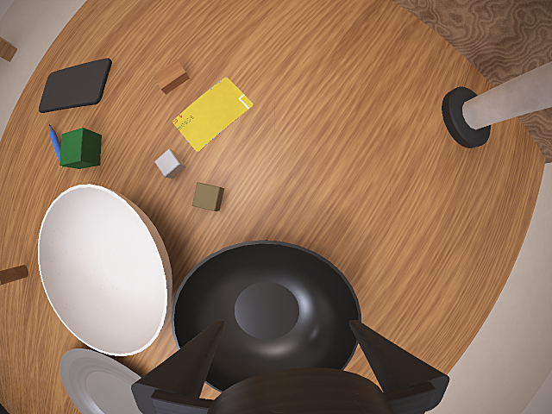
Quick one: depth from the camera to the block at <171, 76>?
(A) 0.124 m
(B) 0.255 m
B
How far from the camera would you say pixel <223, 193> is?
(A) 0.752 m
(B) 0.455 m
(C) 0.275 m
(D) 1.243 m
C
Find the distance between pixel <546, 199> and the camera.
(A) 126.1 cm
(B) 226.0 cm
A
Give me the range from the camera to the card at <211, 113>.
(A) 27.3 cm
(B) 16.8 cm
A
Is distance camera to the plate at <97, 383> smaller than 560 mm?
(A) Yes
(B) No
A
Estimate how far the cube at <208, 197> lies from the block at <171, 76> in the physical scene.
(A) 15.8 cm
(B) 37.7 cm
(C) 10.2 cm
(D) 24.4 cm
A
